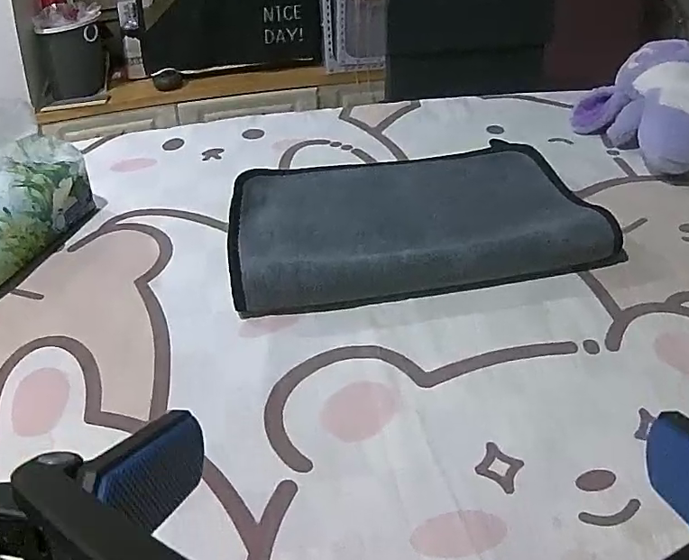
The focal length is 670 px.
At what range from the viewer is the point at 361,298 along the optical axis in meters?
0.477

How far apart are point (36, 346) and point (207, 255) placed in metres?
0.157

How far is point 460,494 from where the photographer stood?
349mm

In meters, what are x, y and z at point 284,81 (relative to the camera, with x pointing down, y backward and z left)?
(-0.666, -2.210, 0.212)

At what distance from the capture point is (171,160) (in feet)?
2.205

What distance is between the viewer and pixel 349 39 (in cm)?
215.4

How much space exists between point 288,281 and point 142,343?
11.1 centimetres

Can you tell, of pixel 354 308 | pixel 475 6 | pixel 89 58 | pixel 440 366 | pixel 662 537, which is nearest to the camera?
pixel 662 537

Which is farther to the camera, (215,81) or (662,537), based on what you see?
(215,81)

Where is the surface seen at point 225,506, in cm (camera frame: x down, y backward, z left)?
(12.3, -35.1, 6.7)

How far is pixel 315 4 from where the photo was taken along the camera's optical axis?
2119mm

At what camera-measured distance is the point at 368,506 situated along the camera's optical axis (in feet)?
1.137

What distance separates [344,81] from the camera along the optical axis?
221.6cm

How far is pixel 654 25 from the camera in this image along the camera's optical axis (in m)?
2.251

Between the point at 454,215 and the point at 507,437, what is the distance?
0.739 feet

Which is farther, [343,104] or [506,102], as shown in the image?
[343,104]

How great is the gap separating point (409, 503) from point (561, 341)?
0.546ft

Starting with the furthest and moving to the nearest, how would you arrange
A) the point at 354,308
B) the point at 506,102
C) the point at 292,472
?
the point at 506,102 → the point at 354,308 → the point at 292,472

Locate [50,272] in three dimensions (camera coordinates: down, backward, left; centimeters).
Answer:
(-0.5, -52.6, 24.7)

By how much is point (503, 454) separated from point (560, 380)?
0.239 ft

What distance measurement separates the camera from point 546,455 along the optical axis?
1.196ft

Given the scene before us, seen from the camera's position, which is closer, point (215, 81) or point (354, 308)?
point (354, 308)

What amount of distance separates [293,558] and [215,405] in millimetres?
120
